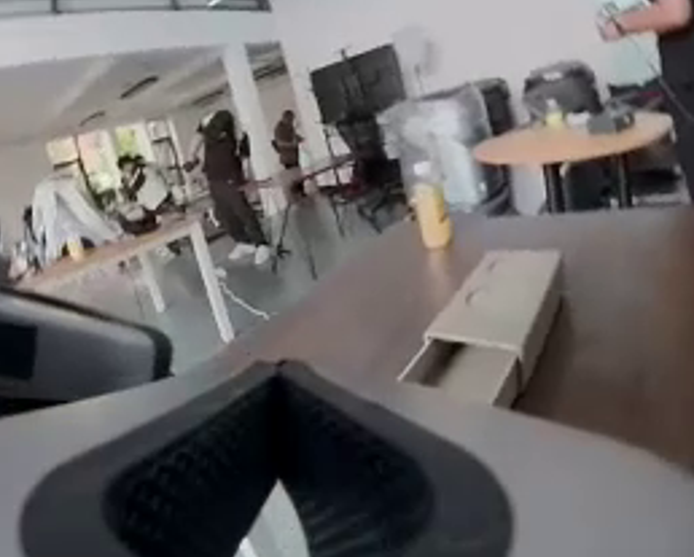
Measured point to point, the surface at (337, 259) and the box @ (504, 313) are 269 centimetres apart.
The surface at (622, 386) and the surface at (262, 343) differ in depth, and the closer of them is the surface at (622, 386).
From the surface at (334, 300) to the surface at (262, 343) it is 17 centimetres.
Of the box @ (504, 313) and the surface at (426, 310), the more distant from the viewpoint is the surface at (426, 310).
In the comparison between the surface at (337, 259) and the surface at (334, 300), the closer to the camera is the surface at (334, 300).
The segment joining the surface at (157, 17) and the surface at (426, 310) has a length of 463 centimetres.
